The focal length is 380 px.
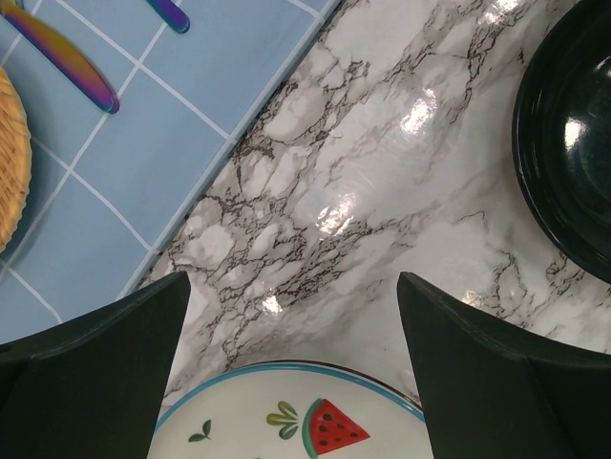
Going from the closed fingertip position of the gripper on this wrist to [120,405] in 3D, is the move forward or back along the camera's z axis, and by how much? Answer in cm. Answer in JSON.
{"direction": "back", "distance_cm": 5.2}

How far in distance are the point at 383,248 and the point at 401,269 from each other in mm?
16

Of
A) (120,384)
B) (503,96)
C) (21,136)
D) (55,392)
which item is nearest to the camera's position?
(55,392)

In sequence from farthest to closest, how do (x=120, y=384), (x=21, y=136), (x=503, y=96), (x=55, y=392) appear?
(x=21, y=136)
(x=503, y=96)
(x=120, y=384)
(x=55, y=392)

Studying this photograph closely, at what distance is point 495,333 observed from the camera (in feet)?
0.28

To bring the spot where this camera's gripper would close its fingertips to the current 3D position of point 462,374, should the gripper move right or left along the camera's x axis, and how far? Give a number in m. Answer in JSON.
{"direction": "right", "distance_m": 0.043}

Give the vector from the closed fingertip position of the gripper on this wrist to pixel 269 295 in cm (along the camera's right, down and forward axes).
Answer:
(-1.7, 1.8, 7.5)

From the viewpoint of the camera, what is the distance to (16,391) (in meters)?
0.06

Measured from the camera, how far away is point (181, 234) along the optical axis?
23.3 centimetres

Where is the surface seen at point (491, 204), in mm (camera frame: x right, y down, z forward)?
(99, -16, 201)

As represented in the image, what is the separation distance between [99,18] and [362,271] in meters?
0.23

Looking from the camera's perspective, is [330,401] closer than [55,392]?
No

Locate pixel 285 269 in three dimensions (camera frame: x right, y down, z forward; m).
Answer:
(-0.013, 0.021, 0.222)

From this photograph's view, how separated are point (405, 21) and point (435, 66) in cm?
3.0

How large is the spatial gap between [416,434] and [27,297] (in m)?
0.26

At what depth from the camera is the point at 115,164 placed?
0.24 m

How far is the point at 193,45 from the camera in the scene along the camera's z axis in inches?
8.80

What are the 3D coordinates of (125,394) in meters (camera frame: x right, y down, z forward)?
(-0.049, 0.043, 0.100)

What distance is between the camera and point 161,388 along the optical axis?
124 millimetres

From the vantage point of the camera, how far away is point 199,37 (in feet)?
0.73

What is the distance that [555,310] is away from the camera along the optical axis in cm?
19.8

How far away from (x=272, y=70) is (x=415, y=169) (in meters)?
0.10

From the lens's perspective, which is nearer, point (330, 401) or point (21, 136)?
point (330, 401)

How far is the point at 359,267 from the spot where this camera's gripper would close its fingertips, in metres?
0.07

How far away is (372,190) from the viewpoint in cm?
21.1

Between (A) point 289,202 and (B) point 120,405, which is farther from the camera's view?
(A) point 289,202
